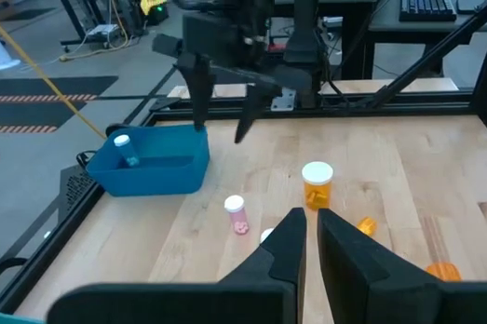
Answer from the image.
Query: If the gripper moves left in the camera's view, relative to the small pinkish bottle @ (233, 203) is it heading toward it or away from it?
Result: Toward it
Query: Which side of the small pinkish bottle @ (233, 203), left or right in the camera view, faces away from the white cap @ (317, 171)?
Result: Left
